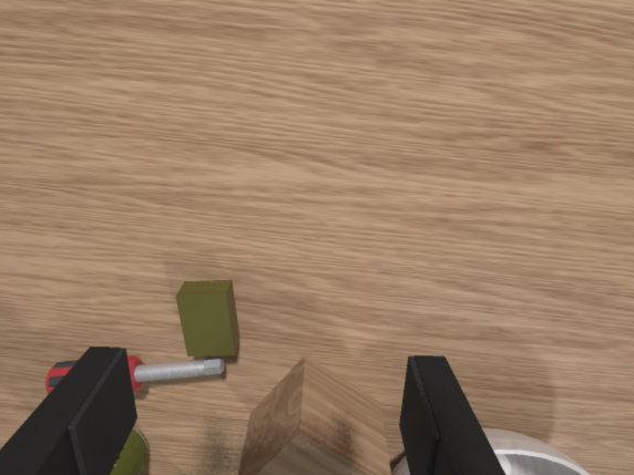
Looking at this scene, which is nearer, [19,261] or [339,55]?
[339,55]

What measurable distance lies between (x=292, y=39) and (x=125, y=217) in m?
0.130

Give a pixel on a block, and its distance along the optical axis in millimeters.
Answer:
(208, 318), 249 millimeters

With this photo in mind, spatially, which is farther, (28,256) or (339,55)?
(28,256)

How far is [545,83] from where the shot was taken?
0.704 ft

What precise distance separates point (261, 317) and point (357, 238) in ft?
0.253

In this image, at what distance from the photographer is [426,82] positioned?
0.215 meters

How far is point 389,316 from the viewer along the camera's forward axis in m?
0.267

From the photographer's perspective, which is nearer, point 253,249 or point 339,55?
point 339,55

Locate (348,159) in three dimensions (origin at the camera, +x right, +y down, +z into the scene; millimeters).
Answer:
(16, -40, 230)

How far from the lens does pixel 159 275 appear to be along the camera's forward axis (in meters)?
0.258

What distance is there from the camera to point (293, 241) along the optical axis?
0.816ft

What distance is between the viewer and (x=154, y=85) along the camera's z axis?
0.217 m

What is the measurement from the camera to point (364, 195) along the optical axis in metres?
0.238

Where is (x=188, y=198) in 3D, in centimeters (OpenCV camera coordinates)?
(-7.0, -2.1, 24.0)

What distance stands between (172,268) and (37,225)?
3.09 inches

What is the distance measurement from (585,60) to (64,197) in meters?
0.273

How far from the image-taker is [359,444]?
24.5cm
